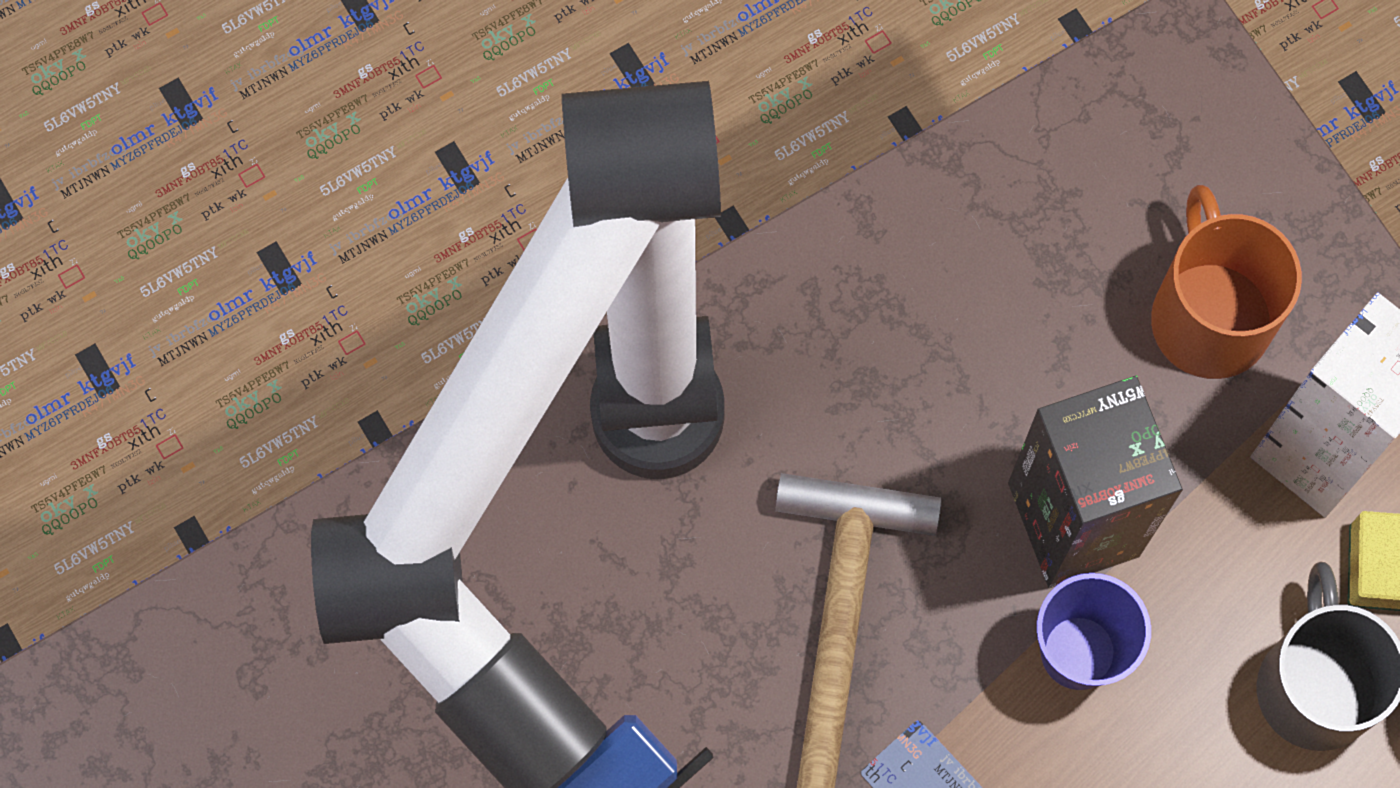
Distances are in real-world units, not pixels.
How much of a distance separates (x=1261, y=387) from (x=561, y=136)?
1005 millimetres

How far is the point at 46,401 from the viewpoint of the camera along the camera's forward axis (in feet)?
9.199

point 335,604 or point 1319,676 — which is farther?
point 1319,676

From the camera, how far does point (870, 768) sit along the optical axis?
6.498 feet

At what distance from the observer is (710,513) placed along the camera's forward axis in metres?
2.030

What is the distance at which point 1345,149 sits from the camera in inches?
112.88

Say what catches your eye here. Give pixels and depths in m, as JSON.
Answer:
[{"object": "mug", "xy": [1329, 671], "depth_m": 1.994}, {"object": "cup", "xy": [1092, 631], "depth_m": 2.002}]

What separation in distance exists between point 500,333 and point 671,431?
463mm

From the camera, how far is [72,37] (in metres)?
2.904

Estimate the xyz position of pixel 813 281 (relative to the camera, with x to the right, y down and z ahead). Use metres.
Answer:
(0.080, -0.079, 2.074)

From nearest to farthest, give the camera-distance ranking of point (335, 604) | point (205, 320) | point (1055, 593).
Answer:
1. point (335, 604)
2. point (1055, 593)
3. point (205, 320)

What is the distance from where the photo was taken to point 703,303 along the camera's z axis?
6.792 feet

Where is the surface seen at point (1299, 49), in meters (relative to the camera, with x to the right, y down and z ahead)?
(0.586, -0.337, 2.895)

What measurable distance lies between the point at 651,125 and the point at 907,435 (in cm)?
60.5

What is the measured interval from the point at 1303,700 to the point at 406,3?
1.297 metres

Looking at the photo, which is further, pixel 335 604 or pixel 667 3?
pixel 667 3

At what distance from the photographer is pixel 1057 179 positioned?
2094mm

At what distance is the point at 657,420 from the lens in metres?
1.930
